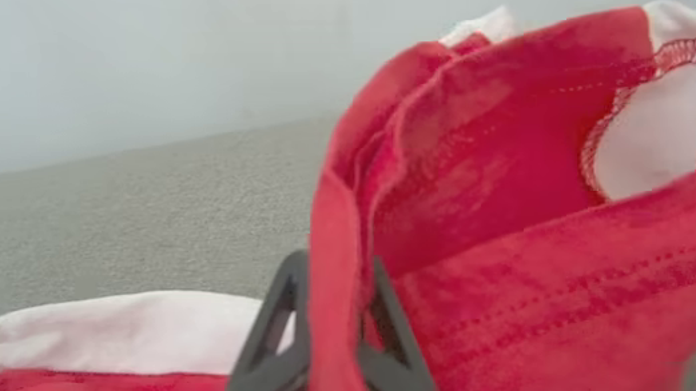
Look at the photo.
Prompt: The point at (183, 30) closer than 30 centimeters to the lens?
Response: No.

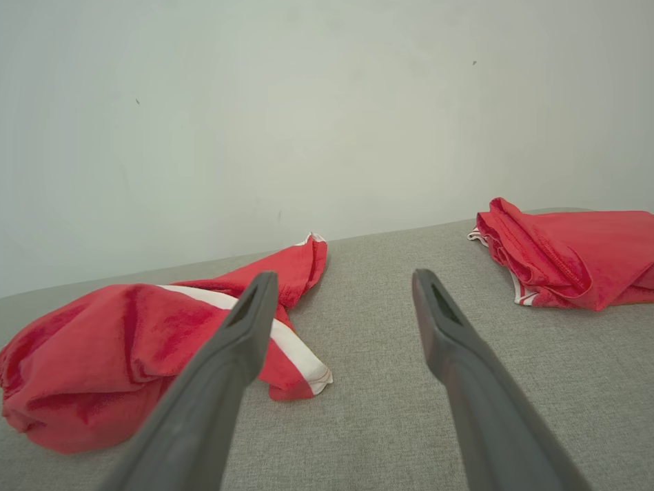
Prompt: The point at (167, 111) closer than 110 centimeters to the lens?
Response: Yes.

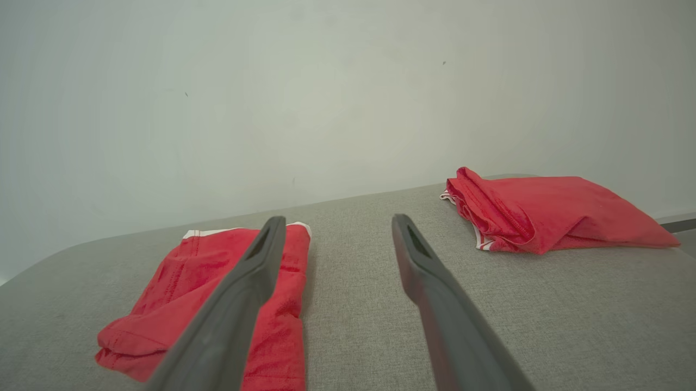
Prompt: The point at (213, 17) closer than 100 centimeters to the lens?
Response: Yes.

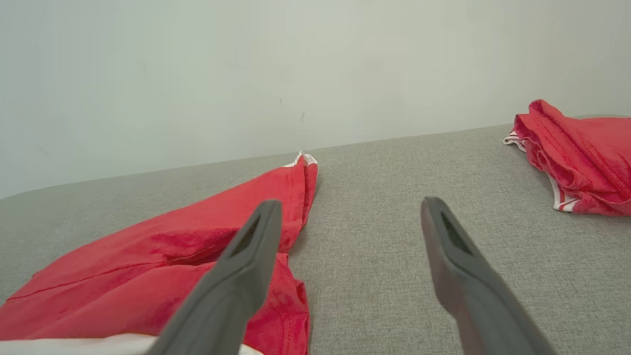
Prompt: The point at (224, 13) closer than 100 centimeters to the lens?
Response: Yes.

